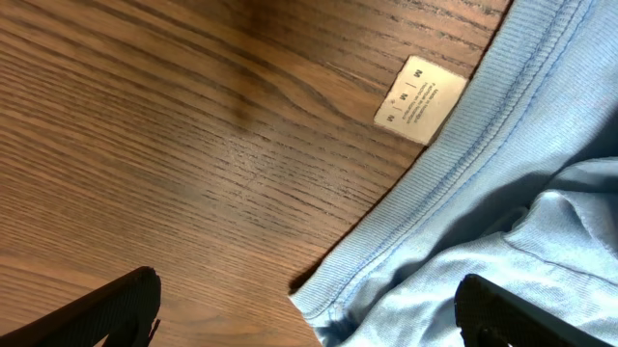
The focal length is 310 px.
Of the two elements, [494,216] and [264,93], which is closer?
[264,93]

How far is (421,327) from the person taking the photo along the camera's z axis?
0.173m

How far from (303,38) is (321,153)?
4.3cm

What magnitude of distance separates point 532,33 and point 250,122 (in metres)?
0.097

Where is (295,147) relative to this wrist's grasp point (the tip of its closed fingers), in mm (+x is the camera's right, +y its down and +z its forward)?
(-5, -44, 29)

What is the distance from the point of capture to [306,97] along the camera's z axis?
0.112m

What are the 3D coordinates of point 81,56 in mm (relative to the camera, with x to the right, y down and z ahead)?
(-81, -42, 110)

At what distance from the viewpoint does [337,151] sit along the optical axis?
124 millimetres

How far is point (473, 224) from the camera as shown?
13.8cm

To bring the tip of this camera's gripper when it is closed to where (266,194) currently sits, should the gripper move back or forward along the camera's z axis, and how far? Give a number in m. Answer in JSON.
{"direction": "forward", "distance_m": 0.042}

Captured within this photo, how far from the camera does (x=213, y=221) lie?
14.9cm

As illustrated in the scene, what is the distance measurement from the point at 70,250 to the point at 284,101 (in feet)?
0.488

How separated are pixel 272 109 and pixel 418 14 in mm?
57

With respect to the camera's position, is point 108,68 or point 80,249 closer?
point 108,68

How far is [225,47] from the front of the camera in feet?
0.345

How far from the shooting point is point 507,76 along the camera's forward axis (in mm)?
103

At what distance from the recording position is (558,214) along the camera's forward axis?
0.402 feet

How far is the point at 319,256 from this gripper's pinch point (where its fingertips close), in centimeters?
6.2

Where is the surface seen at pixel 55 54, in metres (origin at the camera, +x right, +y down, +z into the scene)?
(-0.090, -0.043, 0.110)

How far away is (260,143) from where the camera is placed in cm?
12.4

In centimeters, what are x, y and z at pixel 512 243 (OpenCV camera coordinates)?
(8.7, 3.0, 13.3)

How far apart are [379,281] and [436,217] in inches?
1.93

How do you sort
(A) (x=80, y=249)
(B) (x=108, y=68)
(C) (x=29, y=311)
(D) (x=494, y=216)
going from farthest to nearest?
(C) (x=29, y=311) → (A) (x=80, y=249) → (D) (x=494, y=216) → (B) (x=108, y=68)

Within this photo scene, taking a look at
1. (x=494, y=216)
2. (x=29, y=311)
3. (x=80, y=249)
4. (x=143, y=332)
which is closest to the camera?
(x=143, y=332)

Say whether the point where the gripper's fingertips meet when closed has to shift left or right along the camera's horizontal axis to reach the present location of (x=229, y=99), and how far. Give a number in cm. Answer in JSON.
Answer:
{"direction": "left", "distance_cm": 2.9}

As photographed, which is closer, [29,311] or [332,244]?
[332,244]

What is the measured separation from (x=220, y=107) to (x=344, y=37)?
0.051 meters
